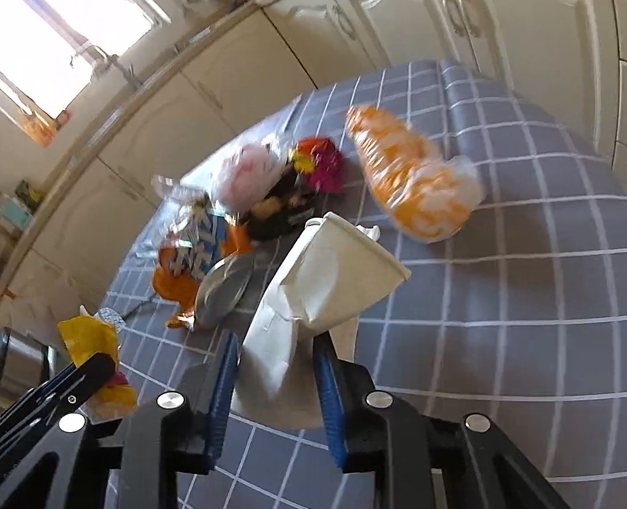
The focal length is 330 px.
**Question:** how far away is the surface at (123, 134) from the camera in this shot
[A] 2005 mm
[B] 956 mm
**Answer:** B

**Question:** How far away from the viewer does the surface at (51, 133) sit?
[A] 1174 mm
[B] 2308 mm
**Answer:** A

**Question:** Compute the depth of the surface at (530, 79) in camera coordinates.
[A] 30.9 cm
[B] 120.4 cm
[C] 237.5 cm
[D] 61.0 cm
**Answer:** D

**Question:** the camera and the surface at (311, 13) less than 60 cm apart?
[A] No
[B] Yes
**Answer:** A

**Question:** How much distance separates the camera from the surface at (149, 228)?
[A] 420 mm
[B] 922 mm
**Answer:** A

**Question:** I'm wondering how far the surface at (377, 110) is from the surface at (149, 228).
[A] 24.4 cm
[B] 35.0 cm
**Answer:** B

